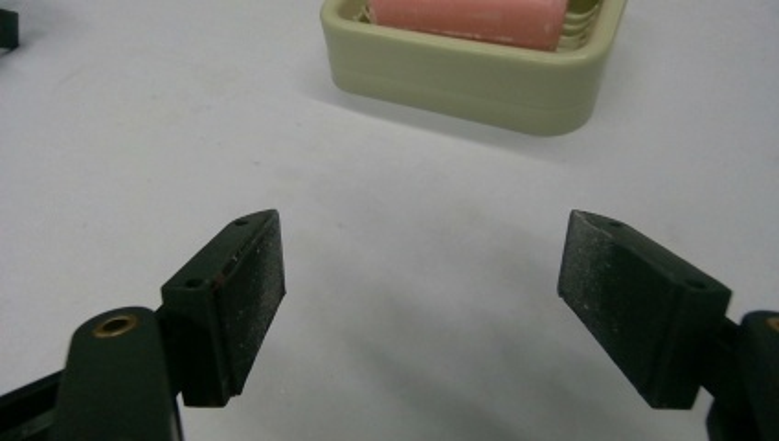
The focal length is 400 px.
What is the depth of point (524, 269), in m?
0.132
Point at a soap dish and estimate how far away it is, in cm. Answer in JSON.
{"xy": [520, 89], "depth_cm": 15.0}
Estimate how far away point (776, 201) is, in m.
0.134
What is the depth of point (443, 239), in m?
0.142
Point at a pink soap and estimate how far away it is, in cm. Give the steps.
Pixel: (520, 22)
Edges: (390, 25), (561, 25)
Size in pixels = 561 - 390 = 171 px
Actual size ≈ 6.5 cm
Depth = focal length · actual size / size in pixels = 400 · 6.5 / 171 = 15.2 cm
